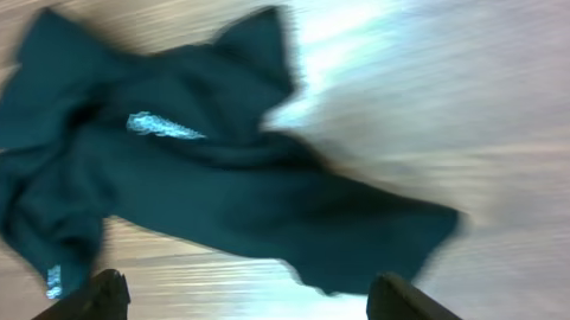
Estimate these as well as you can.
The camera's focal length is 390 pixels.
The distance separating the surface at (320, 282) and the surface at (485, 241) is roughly 14.6 cm.
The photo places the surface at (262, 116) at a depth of 33.8 cm.
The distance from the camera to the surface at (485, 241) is 35.0 cm.
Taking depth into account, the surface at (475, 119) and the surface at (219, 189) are 22.1 cm apart.
